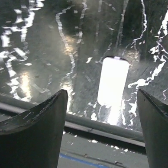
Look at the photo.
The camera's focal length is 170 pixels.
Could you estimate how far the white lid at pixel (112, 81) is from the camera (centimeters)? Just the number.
20
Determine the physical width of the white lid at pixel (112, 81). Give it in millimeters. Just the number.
29
